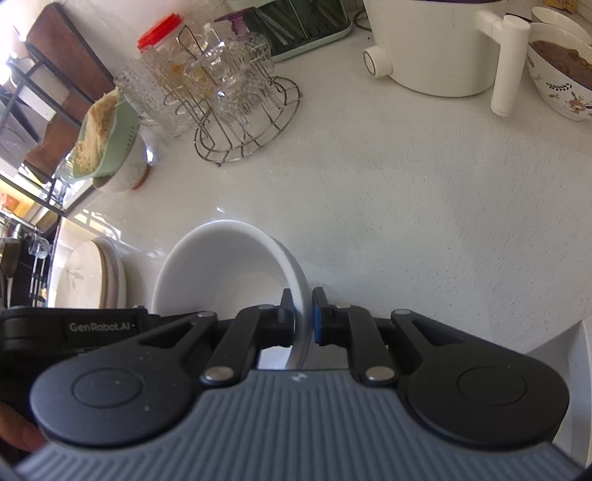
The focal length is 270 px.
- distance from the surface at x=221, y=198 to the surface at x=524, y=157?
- 34.6 cm
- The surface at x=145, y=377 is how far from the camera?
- 4.8 cm
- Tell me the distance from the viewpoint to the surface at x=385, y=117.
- 28.1 cm
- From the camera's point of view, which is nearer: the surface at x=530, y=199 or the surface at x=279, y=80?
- the surface at x=530, y=199
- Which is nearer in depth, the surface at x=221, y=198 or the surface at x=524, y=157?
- the surface at x=524, y=157
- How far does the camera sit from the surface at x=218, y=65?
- 24.3 cm
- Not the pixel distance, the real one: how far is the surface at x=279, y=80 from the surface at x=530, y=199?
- 36.8 cm
